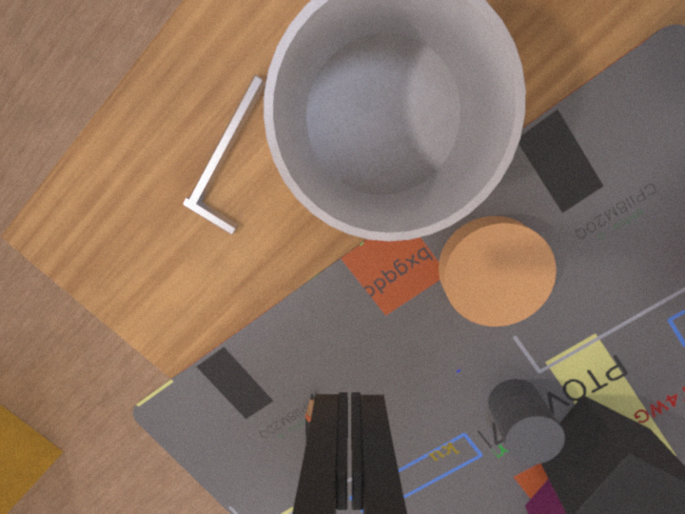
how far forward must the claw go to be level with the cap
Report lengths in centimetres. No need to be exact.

11 centimetres

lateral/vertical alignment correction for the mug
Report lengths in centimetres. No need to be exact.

right 2 centimetres, then up 8 centimetres

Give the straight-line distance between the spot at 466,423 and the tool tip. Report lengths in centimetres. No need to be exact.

18 centimetres

